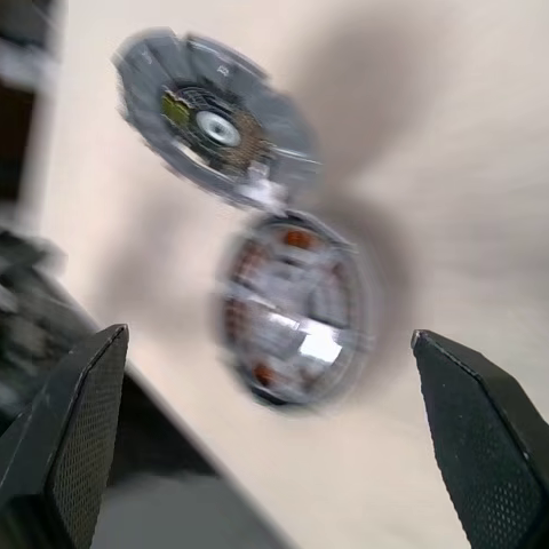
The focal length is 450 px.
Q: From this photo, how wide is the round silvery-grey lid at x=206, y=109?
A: 7.8 centimetres
